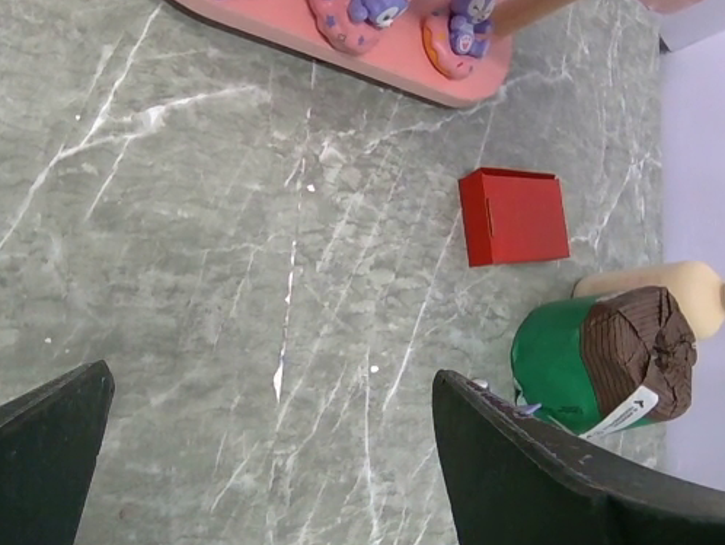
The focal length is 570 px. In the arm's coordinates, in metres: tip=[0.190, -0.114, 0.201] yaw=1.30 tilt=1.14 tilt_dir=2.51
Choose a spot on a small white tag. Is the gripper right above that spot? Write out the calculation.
Small white tag: pixel (635, 408)
Where the gripper would land: (62, 382)
Error right in the picture ≈ 0.406 m
Error up in the picture ≈ -0.014 m
Picture right, in the arm's axes = (cos(yaw), sin(yaw)) = (cos(1.30), sin(1.30)) = (0.267, 0.964)
Picture up, in the arm's axes = (-sin(yaw), cos(yaw)) = (-0.964, 0.267)
Move = error right × picture right + error up × picture up = 0.406 × (0.267, 0.964) + (-0.014) × (-0.964, 0.267) = (0.122, 0.388) m
Target = tip + move = (0.190, -0.114) + (0.122, 0.388) = (0.312, 0.274) m
Distance to move = √(0.122² + 0.388²) = 0.407 m
Lined up (within 0.02 m)? 0.407 ≥ 0.02, so no
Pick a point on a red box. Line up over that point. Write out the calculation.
Red box: pixel (513, 209)
Where the gripper would land: (62, 382)
Error right in the picture ≈ 0.371 m
Error up in the picture ≈ 0.162 m
Picture right, in the arm's axes = (cos(yaw), sin(yaw)) = (cos(1.30), sin(1.30)) = (0.267, 0.964)
Picture up, in the arm's axes = (-sin(yaw), cos(yaw)) = (-0.964, 0.267)
Move = error right × picture right + error up × picture up = 0.371 × (0.267, 0.964) + 0.162 × (-0.964, 0.267) = (-0.057, 0.401) m
Target = tip + move = (0.190, -0.114) + (-0.057, 0.401) = (0.133, 0.287) m
Distance to move = √((-0.057)² + 0.401²) = 0.405 m
Lined up to begin with (within 0.02 m)? 0.405 ≥ 0.02, so no
